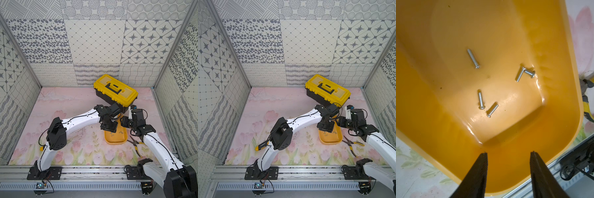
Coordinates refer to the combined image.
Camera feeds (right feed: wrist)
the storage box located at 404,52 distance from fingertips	148mm
